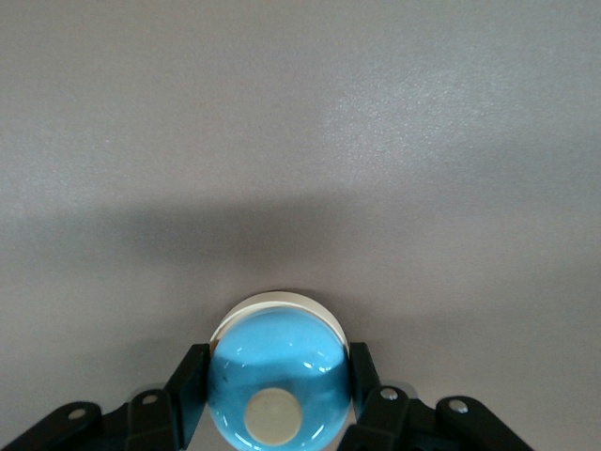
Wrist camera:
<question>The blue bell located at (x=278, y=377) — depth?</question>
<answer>roughly 12.5 cm</answer>
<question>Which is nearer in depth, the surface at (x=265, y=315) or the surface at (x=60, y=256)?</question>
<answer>the surface at (x=265, y=315)</answer>
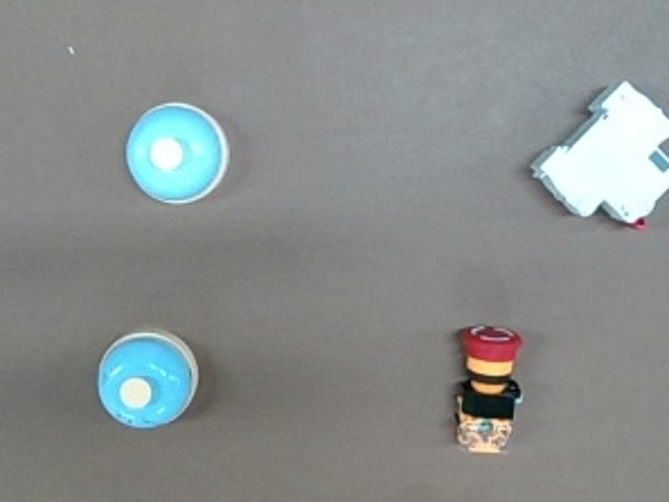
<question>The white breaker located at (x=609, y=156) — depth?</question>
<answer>roughly 52.6 cm</answer>
